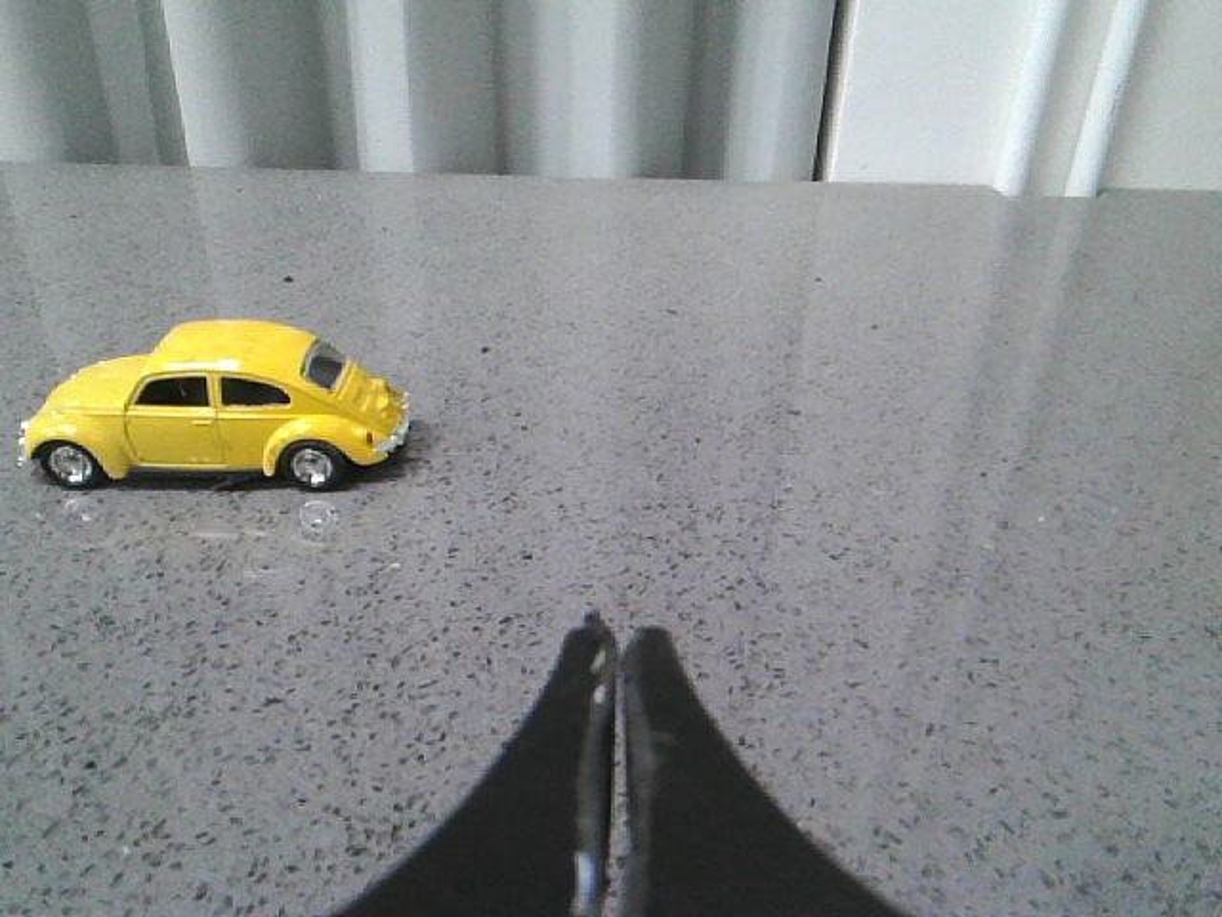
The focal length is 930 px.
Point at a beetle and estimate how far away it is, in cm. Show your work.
Pixel: (214, 405)
Edge pixels: (215, 472), (216, 319)
Span in the image = √((216 - 215)² + (472 - 319)²) = 153 px
Actual span ≈ 4.8 cm
Distance = focal length · actual span / span in the image = 930 · 4.8 / 153 = 29.2 cm
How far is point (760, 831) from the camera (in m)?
0.072
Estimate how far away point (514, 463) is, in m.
0.299
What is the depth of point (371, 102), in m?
0.612
